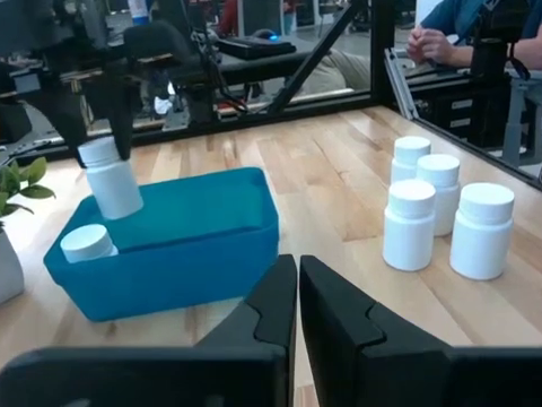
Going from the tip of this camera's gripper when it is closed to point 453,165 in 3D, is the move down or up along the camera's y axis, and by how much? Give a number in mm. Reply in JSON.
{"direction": "up", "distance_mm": 54}

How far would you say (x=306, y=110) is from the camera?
778mm

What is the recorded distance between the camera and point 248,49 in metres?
1.20

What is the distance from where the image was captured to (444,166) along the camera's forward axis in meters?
0.33

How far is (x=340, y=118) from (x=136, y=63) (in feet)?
1.70

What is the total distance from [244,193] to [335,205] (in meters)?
0.11

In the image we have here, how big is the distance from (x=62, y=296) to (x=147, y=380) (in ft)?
1.22

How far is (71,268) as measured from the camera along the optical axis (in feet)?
0.89

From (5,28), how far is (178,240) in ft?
0.80

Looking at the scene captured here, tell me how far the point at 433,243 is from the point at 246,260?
0.595 ft

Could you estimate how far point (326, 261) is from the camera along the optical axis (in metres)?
0.35

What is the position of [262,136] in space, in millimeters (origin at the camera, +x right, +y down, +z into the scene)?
(-17, -129, 707)

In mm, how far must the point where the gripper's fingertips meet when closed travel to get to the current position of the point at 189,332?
210

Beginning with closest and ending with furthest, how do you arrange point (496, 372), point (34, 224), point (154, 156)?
1. point (496, 372)
2. point (34, 224)
3. point (154, 156)

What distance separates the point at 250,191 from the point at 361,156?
0.24 meters

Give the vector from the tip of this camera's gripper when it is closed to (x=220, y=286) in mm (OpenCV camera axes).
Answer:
(-50, 50, 196)

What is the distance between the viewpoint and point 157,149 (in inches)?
27.88

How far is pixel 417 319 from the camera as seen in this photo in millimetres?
274

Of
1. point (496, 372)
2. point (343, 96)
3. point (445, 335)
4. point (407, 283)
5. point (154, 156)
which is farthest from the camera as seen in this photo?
point (343, 96)

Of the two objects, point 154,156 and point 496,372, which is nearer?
point 496,372

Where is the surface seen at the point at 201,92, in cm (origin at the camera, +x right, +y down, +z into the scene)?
(-13.6, -21.6, 71.0)

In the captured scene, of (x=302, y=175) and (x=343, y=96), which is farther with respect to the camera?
(x=343, y=96)

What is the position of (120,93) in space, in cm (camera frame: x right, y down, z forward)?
(-13.0, -9.5, 31.1)

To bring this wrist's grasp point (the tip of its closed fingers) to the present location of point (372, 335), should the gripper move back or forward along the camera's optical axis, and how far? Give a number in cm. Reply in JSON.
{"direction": "back", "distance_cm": 4.8}

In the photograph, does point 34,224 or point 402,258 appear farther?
point 34,224

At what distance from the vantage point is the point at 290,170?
1.797 feet

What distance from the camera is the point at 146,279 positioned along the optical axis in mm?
287
